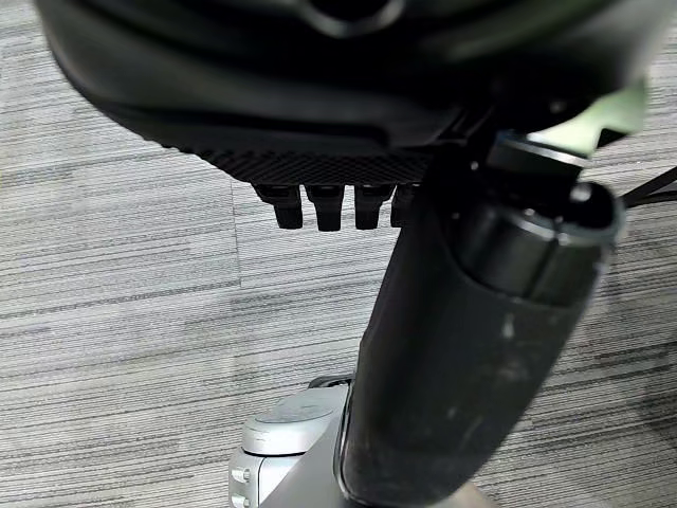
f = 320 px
Input: Estimate how far the point at (606, 229) lies from the point at (30, 188) in the physical scene. Report lengths in cm.
Output: ~91.0 centimeters
Input: Is the point at (30, 188) nearer the camera than the point at (606, 229), or is it the reverse?
Output: the point at (606, 229)
Input: Please report the distance between the lens and the point at (166, 216). Report lengths in cm.
Output: ~62.7 centimeters
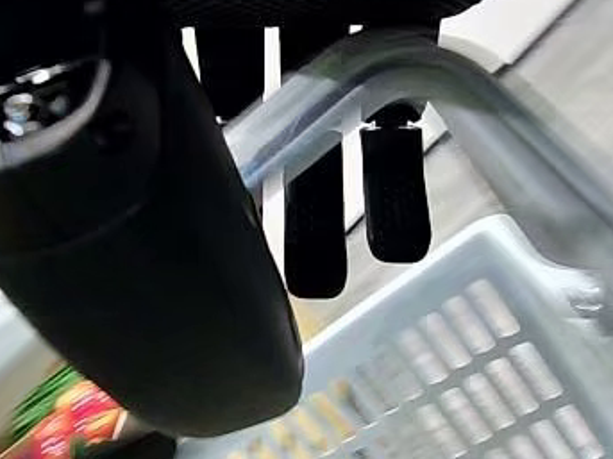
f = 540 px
Input: Estimate how far the point at (267, 334) lies from the point at (449, 254) in the physical scene. Report lengths in cm.
Output: ~23.2 centimeters
Input: Is the point at (449, 254) nearer the camera than the point at (95, 102), or is it the reverse?
Output: the point at (95, 102)
Input: Please report the distance between the lens and the point at (106, 308). Report lengths in cm.
Output: ~6.4 centimeters
